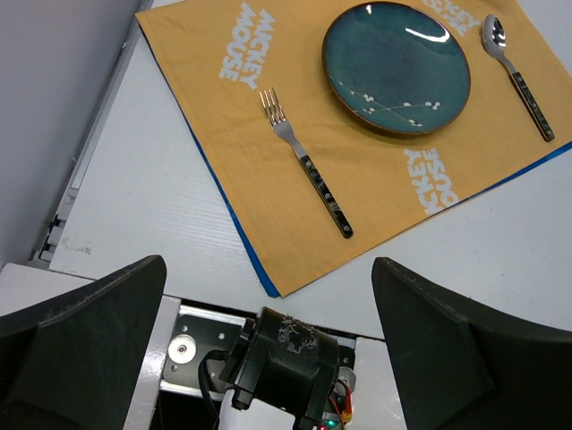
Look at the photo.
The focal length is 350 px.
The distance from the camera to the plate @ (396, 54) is 50.7cm.
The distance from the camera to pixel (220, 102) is 45.0cm.
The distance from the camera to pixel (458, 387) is 7.6cm.
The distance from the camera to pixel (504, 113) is 51.5cm.
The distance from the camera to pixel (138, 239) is 39.4cm.
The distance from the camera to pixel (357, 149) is 45.8cm.
